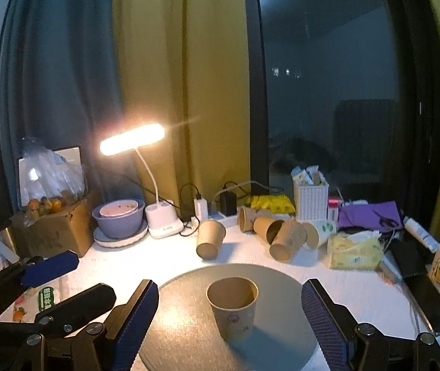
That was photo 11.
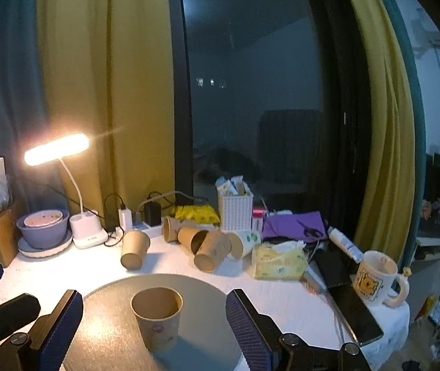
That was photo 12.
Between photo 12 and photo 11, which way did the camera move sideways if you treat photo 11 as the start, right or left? Right.
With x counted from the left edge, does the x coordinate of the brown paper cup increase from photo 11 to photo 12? No.
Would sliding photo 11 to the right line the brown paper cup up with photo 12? No.
